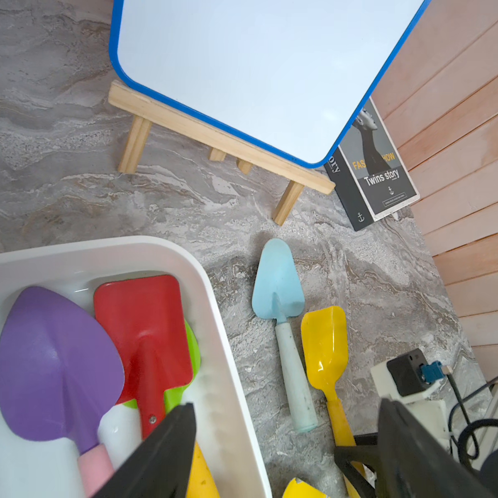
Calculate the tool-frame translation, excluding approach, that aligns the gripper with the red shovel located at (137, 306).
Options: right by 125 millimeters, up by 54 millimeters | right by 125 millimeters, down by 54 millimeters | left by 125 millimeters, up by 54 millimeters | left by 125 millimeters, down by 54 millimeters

left by 125 millimeters, down by 54 millimeters

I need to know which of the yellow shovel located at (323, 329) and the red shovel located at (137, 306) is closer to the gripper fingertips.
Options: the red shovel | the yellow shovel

the red shovel

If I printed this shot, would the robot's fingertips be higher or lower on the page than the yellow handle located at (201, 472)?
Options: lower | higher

higher

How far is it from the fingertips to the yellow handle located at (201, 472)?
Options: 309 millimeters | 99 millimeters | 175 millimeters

175 millimeters

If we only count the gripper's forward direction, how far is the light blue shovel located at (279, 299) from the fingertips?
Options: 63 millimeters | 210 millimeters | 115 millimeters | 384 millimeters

210 millimeters

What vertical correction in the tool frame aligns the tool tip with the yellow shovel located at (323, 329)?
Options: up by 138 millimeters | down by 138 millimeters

down by 138 millimeters

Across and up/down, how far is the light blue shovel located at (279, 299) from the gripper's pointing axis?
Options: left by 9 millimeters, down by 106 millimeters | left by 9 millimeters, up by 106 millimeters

left by 9 millimeters, down by 106 millimeters

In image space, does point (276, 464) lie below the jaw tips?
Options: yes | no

yes

